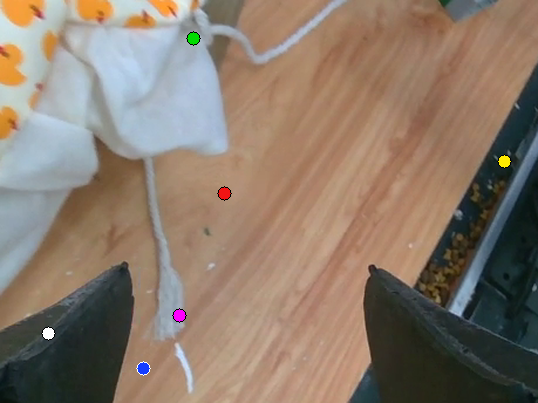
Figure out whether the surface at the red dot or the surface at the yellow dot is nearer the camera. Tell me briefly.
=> The surface at the red dot, I think.
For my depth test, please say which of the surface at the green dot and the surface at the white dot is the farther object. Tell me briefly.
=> The surface at the green dot is the more distant one.
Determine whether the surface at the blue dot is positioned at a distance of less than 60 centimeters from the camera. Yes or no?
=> yes
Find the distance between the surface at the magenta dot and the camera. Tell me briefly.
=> 34.3 centimeters.
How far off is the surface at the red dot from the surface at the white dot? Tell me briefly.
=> About 29.2 centimeters apart.
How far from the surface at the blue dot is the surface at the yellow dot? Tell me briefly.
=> I get 37.7 centimeters.
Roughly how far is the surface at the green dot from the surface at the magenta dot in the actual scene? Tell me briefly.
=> They're about 18.1 centimeters apart.
